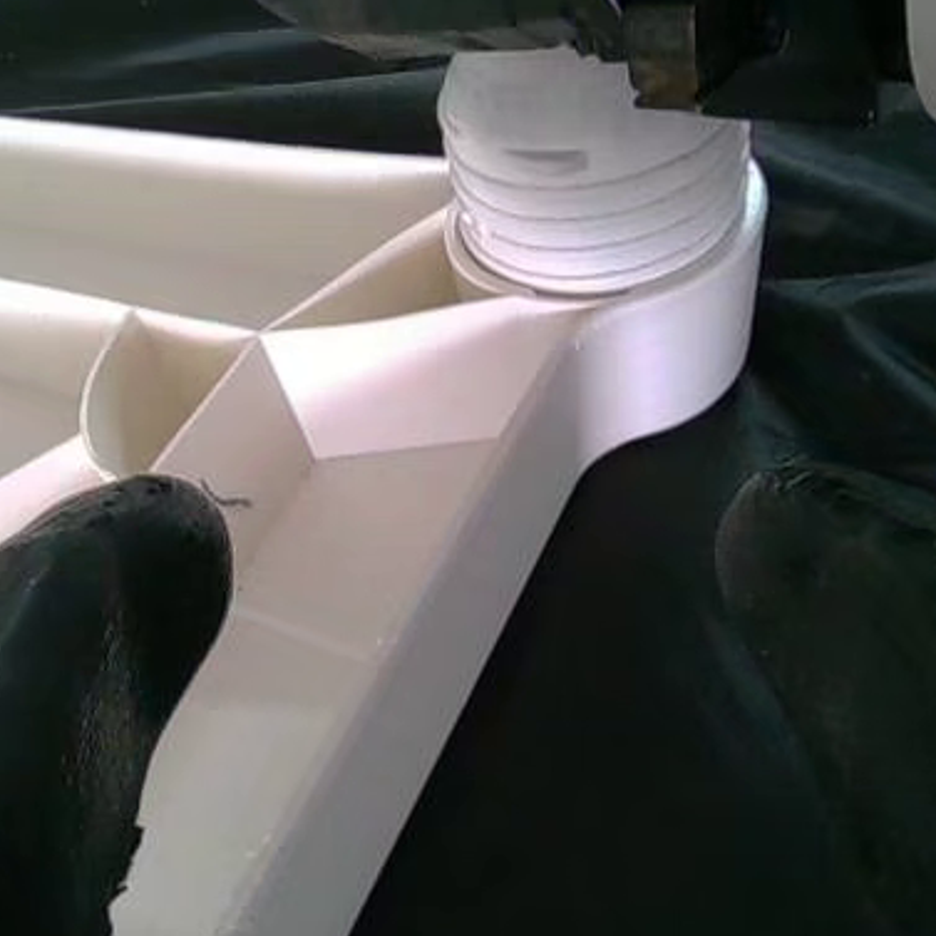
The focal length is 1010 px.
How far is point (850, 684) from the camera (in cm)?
7.9
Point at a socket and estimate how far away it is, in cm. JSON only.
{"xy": [612, 286], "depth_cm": 18.6}
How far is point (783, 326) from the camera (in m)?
0.224
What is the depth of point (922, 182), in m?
0.246
